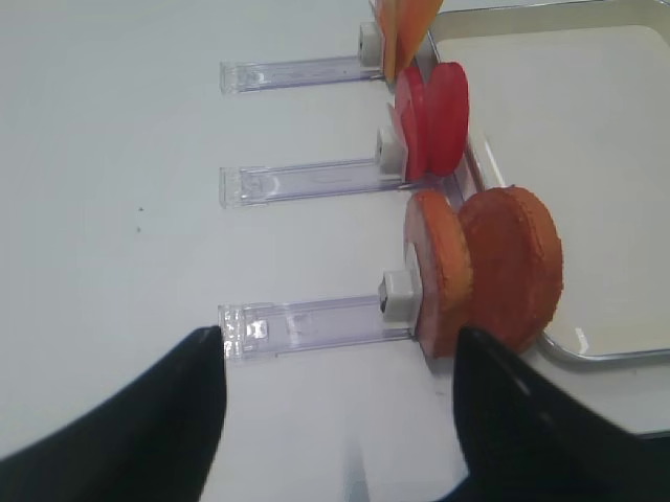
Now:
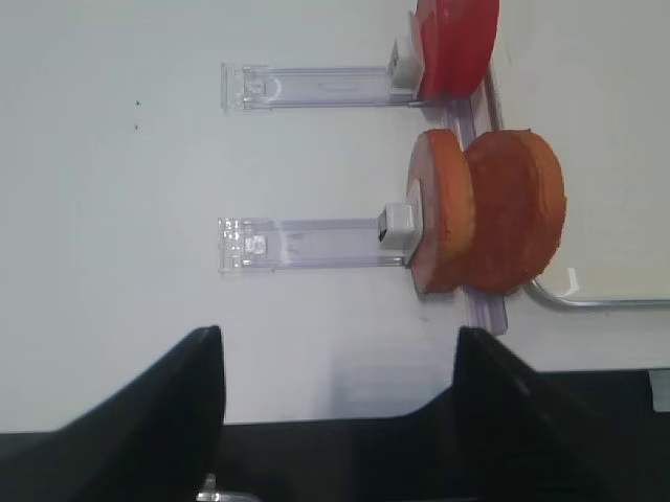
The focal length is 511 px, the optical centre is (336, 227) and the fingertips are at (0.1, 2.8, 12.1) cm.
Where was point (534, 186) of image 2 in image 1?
[526, 231]
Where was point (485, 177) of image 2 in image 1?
[478, 235]
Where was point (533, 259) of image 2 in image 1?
[539, 305]
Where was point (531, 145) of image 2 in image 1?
[516, 194]
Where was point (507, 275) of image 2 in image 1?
[516, 326]
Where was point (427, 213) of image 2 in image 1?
[425, 276]
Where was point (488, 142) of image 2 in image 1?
[476, 203]
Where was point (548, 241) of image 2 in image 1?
[550, 284]
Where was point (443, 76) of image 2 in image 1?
[425, 155]
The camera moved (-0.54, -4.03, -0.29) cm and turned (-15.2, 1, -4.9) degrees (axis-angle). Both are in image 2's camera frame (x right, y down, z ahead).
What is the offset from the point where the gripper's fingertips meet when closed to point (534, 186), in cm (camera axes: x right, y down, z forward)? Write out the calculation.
Same point in image 1: (526, 231)
Lens distortion: small
Corrected for the turn = (526, 231) rotated by (15.2, -1, 4.9) degrees = (526, 110)
Parallax in y = 110 - 186 = -76 px
Pixels from centre = 110 - 227 = -117 px
Depth = (focal length * move down - pixels from centre * move ahead) / parallax = (511 * (-4.03) - (-117) * (-0.29)) / (-76) = (-2059.33 - 33.93) / (-76) = -2093.26 / (-76) = 27.5 cm
Right of the camera = (x - centre x) * depth / focal length = (534 - 336) * 27.5 / 511 = 10.7 cm
Down from the camera = (y - centre y) * depth / focal length = (186 - 227) * 27.5 / 511 = -2.2 cm
From the fingertips = (right, down, depth) - fingertips = (10.7, -2.2, 27.5) - (0.1, 2.8, 12.1) = (10.6, -5.0, 15.4) cm
Is that point where the fingertips would close? no
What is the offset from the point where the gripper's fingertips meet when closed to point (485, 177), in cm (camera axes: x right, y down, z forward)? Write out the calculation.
Same point in image 1: (478, 235)
Lens distortion: small
Corrected for the turn = (478, 235) rotated by (15.2, -1, 4.9) degrees = (477, 109)
Parallax in y = 109 - 177 = -68 px
Pixels from centre = 109 - 227 = -118 px
Depth = (focal length * move down - pixels from centre * move ahead) / parallax = (511 * (-4.03) - (-118) * (-0.29)) / (-68) = (-2059.33 - 34.22) / (-68) = -2093.55 / (-68) = 30.8 cm
Right of the camera = (x - centre x) * depth / focal length = (485 - 336) * 30.8 / 511 = 9.0 cm
Down from the camera = (y - centre y) * depth / focal length = (177 - 227) * 30.8 / 511 = -3.0 cm
From the fingertips = (right, down, depth) - fingertips = (9.0, -3.0, 30.8) - (0.1, 2.8, 12.1) = (8.9, -5.8, 18.7) cm
Is that point where the fingertips would close? no
